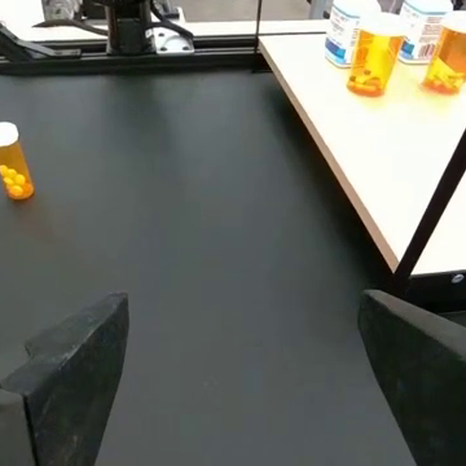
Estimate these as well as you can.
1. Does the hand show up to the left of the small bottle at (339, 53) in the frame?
Yes
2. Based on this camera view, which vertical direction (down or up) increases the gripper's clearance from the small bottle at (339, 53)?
Down
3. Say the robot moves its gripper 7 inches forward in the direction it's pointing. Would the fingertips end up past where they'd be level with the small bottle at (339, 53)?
No
